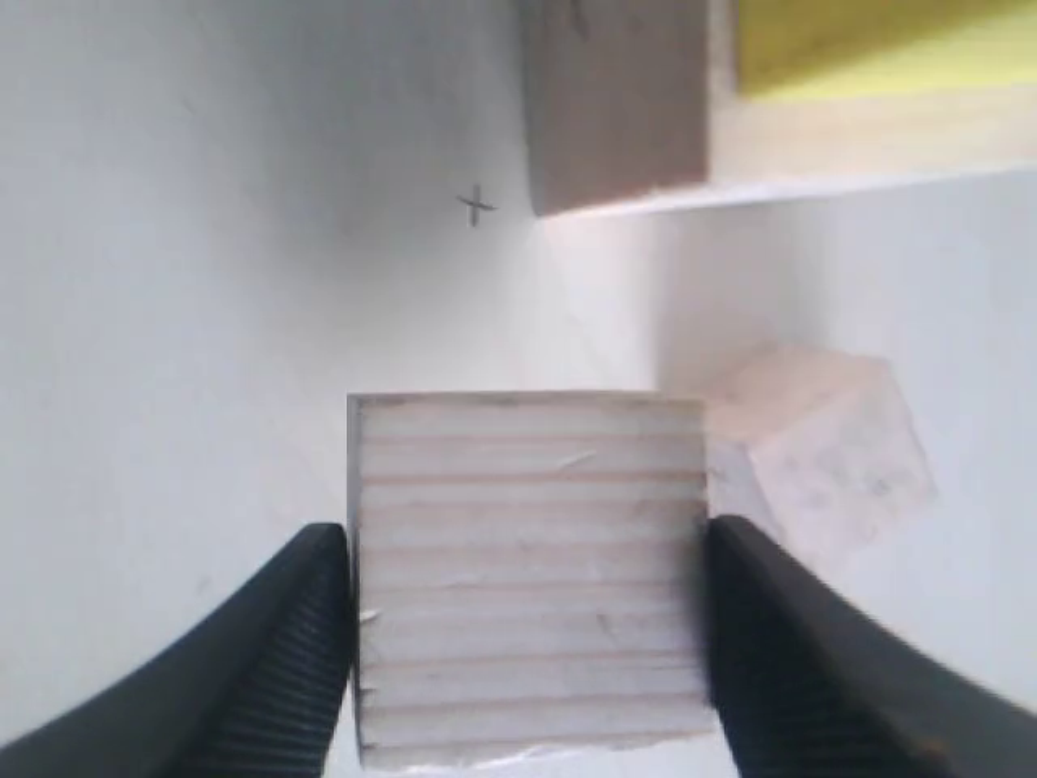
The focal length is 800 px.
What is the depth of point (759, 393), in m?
0.189
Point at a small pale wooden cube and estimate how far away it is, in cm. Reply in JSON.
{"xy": [815, 454], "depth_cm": 17.8}
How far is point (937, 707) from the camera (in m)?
0.070
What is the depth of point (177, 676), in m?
0.078
